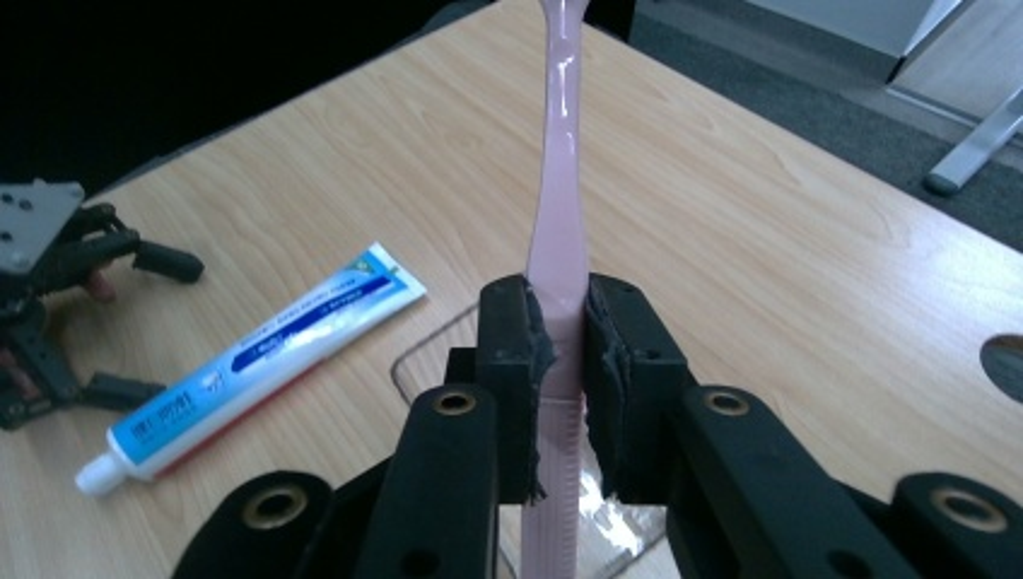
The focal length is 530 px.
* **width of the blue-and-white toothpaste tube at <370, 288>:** 35mm.
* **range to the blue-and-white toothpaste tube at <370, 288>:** 344mm.
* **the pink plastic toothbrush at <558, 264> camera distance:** 92mm.
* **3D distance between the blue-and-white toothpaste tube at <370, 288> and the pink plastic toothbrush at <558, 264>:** 271mm.
